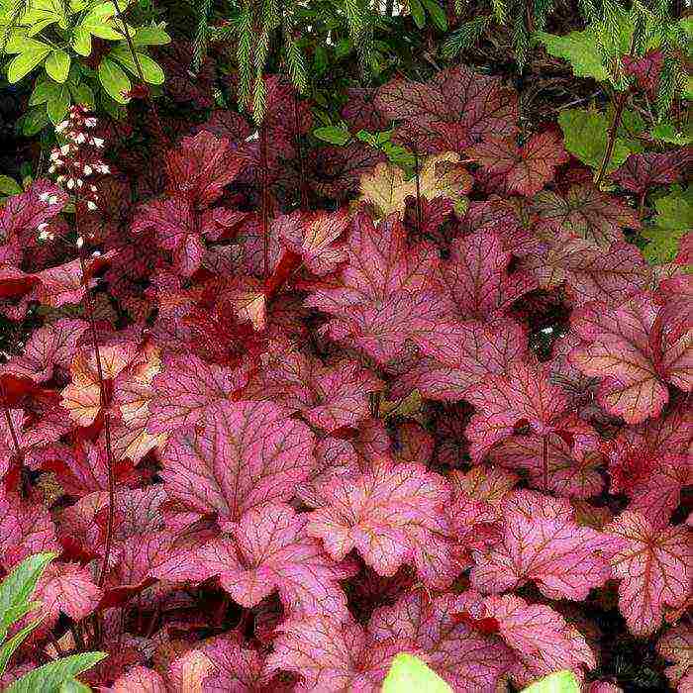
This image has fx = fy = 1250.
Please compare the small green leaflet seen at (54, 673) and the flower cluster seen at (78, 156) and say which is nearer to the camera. The small green leaflet is nearer the lens.
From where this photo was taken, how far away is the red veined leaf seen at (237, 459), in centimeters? The camera is 88.7 centimeters from the red veined leaf seen at (237, 459).
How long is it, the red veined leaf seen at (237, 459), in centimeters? Maybe 10.9 centimeters.
